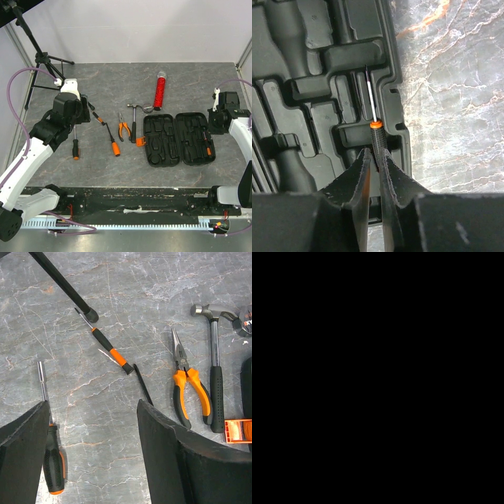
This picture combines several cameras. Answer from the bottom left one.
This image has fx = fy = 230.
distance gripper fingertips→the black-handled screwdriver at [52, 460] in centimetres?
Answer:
20.5
